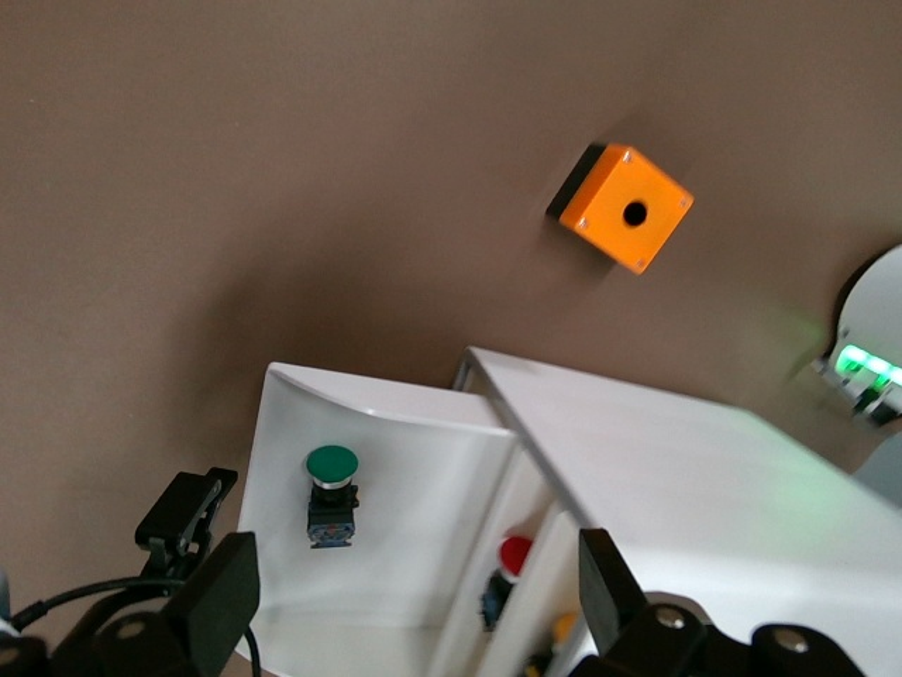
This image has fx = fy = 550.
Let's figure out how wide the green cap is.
3.8 cm

